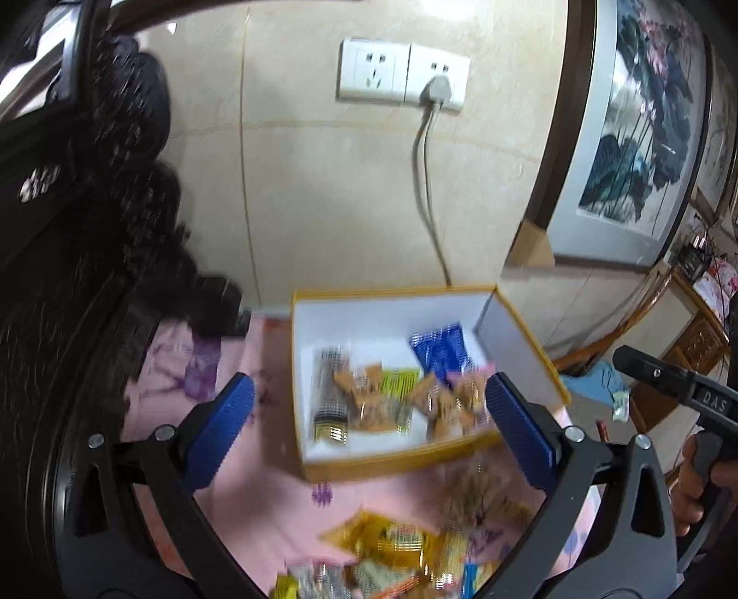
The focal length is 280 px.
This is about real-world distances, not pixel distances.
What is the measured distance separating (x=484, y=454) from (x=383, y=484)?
5.19 inches

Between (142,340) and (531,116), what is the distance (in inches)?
27.63

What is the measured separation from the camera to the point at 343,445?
0.33m

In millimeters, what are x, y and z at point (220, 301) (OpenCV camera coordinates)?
(-223, 12, 386)

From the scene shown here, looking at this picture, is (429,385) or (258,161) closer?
(258,161)

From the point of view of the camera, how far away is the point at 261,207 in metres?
0.39

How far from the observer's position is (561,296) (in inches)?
24.52

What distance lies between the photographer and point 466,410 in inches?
14.27

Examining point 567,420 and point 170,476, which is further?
point 567,420

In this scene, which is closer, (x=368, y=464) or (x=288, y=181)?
(x=368, y=464)

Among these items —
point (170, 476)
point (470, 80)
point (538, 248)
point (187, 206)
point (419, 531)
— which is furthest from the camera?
point (538, 248)

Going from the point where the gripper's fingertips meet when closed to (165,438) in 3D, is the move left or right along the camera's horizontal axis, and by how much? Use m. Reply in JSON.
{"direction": "left", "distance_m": 0.060}

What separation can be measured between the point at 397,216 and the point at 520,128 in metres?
0.25

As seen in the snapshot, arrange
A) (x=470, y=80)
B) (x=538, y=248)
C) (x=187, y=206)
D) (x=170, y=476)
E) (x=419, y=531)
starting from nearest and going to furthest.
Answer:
(x=170, y=476)
(x=419, y=531)
(x=470, y=80)
(x=187, y=206)
(x=538, y=248)

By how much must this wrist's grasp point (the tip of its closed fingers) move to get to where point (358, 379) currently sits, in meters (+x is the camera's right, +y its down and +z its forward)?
(-0.013, 0.083, 0.244)

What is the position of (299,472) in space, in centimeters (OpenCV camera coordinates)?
(-8.7, 22.6, 29.7)

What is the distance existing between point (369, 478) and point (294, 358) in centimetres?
17.9

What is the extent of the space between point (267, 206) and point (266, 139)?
0.10m

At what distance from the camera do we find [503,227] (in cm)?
46.8

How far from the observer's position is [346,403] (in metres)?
0.36

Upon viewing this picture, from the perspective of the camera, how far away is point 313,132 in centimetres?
33.0

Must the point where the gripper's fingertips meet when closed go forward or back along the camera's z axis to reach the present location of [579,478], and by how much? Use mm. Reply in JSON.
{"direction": "back", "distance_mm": 86}

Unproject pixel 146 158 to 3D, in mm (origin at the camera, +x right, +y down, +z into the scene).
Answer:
(-267, -162, 233)

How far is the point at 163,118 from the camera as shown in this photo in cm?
21.0

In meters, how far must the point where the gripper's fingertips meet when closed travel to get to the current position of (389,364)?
0.33

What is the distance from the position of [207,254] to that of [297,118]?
270 millimetres

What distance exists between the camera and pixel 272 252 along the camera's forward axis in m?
0.45
